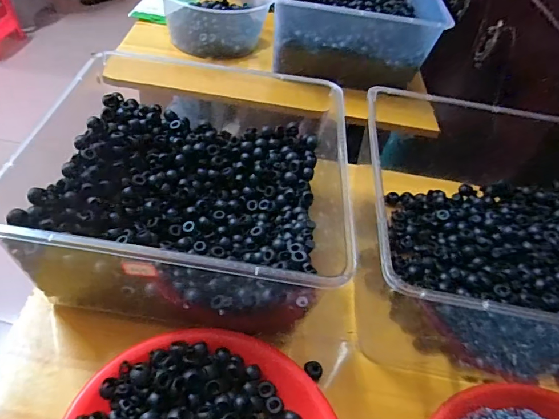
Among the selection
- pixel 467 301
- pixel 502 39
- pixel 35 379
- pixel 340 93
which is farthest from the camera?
pixel 502 39

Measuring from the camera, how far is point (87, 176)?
1.435 ft

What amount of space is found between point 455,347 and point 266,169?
281 millimetres

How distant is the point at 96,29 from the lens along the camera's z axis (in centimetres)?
196.3

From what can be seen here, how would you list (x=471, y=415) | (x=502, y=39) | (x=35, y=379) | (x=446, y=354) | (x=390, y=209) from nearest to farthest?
(x=35, y=379) → (x=471, y=415) → (x=446, y=354) → (x=390, y=209) → (x=502, y=39)

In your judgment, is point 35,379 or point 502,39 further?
point 502,39

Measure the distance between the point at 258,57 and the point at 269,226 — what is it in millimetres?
507

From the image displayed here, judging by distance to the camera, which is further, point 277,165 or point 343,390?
point 277,165

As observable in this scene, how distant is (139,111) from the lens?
1.725 ft

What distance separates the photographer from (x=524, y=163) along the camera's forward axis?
658 mm

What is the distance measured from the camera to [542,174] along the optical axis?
24.94 inches

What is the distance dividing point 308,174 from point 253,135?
91 millimetres

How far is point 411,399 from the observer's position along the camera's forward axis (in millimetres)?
417

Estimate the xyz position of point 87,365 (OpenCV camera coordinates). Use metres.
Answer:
(-0.185, 0.150, 0.386)

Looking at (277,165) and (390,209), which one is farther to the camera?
(390,209)

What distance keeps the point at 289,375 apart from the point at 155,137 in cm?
32.3

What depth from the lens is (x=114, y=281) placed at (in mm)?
368

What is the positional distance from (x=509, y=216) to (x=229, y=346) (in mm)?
385

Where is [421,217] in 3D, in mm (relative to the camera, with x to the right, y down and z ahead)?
(178, 12, 576)

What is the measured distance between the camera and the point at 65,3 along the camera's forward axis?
7.187 feet

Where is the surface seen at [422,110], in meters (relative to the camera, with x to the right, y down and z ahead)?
(0.243, -0.171, 0.786)

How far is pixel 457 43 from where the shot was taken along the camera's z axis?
3.987 feet

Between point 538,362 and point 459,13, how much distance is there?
3.305 feet
